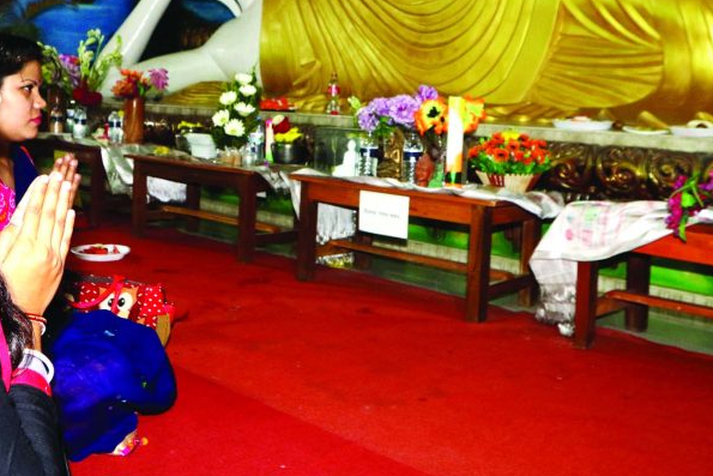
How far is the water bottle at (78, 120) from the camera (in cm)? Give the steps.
Edges: (76, 105), (79, 138)
Real size ≈ 24.0 cm
Size in pixels = √((79 − 76)² + (138 − 105)²) = 33 px
Focal length ≈ 830 px
Depth = focal length × real size ÷ size in pixels = 830 × 24.0 ÷ 33 = 603.6 cm
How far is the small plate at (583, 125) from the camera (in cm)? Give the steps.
Edges: (553, 124), (612, 126)
Real size ≈ 27.7 cm
Size in pixels = √((612 − 553)² + (126 − 124)²) = 59 px
Depth = focal length × real size ÷ size in pixels = 830 × 27.7 ÷ 59 = 389.7 cm
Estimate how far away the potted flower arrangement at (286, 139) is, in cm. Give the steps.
Edges: (286, 115), (286, 164)
Real size ≈ 26.2 cm
Size in pixels = 164 − 115 = 49 px
Depth = focal length × real size ÷ size in pixels = 830 × 26.2 ÷ 49 = 443.8 cm
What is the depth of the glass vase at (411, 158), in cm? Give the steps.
Edges: (415, 134), (406, 182)
Real size ≈ 21.1 cm
Size in pixels = √((415 − 406)² + (182 − 134)²) = 49 px
Depth = focal length × real size ÷ size in pixels = 830 × 21.1 ÷ 49 = 357.4 cm
